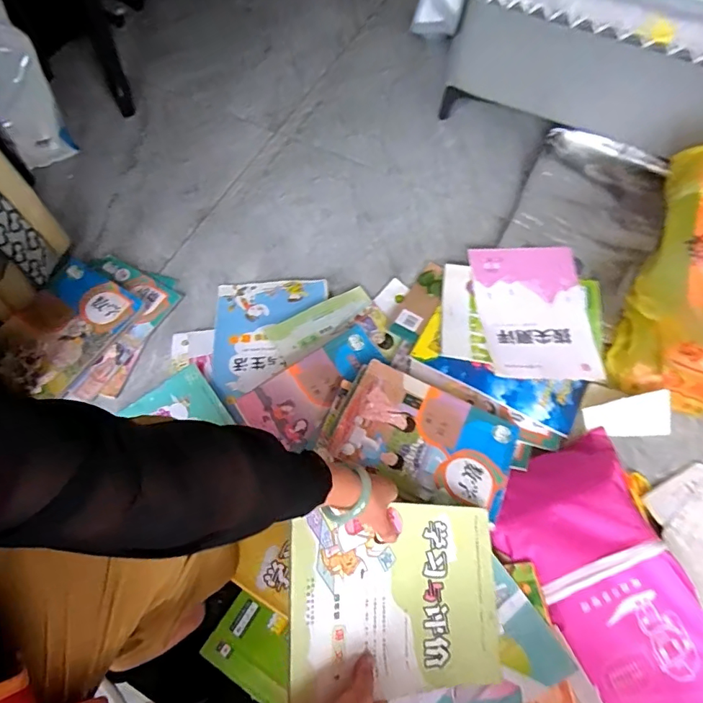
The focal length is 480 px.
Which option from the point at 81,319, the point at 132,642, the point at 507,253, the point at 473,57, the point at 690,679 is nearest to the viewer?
the point at 132,642

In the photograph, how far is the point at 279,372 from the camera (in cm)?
77.9

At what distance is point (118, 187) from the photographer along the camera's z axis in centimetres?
104.7

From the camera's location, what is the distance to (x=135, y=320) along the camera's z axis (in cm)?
86.1

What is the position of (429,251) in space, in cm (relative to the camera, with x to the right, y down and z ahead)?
(15.2, -20.0, 99.1)

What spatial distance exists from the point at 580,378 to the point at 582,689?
466mm

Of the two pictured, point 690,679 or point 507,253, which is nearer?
point 690,679

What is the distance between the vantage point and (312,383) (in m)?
0.781

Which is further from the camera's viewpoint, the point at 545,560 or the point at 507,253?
the point at 507,253

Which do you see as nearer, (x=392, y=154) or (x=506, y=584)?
(x=506, y=584)

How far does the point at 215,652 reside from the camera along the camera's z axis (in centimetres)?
61.1

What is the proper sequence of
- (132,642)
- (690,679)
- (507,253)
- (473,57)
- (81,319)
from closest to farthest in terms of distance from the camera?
(132,642) < (690,679) < (81,319) < (507,253) < (473,57)

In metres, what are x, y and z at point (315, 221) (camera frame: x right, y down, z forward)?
(-0.079, -0.264, 0.994)

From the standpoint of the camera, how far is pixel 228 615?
0.622 m

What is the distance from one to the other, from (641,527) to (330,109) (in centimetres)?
105.5

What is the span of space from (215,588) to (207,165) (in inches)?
35.90

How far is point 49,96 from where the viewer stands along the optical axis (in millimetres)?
988

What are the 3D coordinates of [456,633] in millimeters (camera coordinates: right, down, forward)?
(129, 353, 590)

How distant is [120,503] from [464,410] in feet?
1.978

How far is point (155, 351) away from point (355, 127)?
0.690 meters

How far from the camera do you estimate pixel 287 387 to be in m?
0.758

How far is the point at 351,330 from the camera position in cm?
83.9

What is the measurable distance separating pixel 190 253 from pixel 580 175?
32.93 inches
